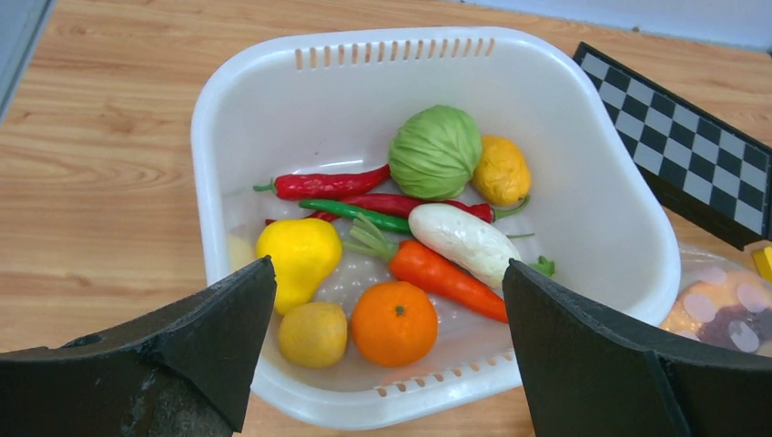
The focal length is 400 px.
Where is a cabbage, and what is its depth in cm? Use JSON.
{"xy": [435, 152], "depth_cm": 36.4}
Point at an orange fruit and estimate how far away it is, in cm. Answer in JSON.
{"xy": [395, 325], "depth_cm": 31.3}
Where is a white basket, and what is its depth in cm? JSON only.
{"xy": [309, 99], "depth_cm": 35.3}
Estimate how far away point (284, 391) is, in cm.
21.4
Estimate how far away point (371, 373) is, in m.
0.339
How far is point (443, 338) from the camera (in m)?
0.390
